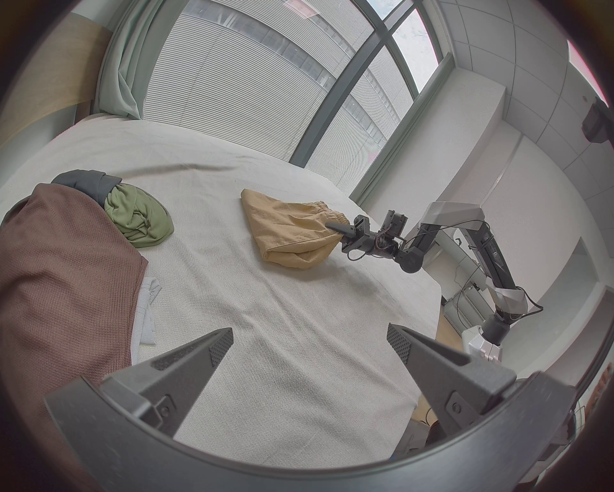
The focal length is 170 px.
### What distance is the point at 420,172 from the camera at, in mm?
1641

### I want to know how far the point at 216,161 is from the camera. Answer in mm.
542

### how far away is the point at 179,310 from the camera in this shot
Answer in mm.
165

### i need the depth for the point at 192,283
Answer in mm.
201

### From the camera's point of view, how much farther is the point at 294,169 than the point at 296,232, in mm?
807

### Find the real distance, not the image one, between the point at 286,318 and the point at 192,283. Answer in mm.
148

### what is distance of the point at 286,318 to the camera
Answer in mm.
244

